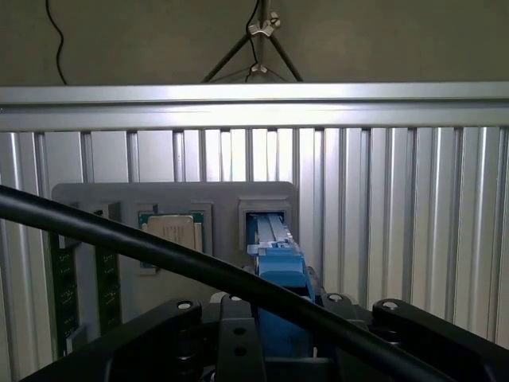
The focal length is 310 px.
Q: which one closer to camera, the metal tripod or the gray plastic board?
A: gray plastic board
